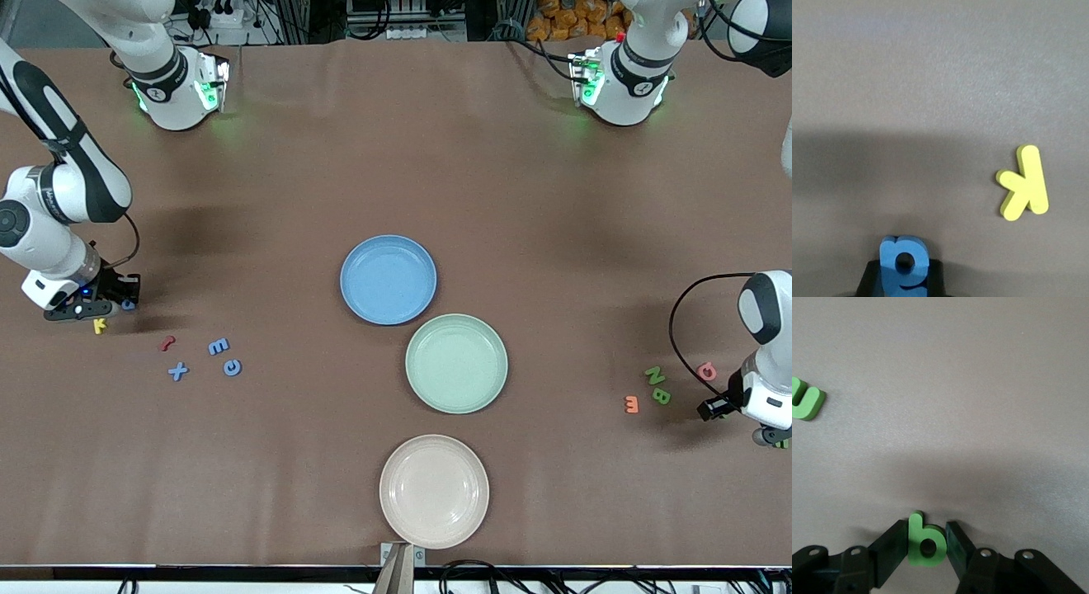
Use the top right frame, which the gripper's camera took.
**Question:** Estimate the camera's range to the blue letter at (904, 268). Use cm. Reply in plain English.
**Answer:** In this image, the depth of the blue letter at (904, 268) is roughly 14.8cm.

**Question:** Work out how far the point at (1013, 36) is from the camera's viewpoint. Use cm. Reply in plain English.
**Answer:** Measured from the camera, the point at (1013, 36) is 14.5cm away.

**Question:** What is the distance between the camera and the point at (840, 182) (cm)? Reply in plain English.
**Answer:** The point at (840, 182) is at a depth of 14.6cm.

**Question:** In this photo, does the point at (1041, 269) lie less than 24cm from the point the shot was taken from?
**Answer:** yes

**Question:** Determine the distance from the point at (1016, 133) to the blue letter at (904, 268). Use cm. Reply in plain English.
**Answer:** The distance from the point at (1016, 133) to the blue letter at (904, 268) is 8.5cm.

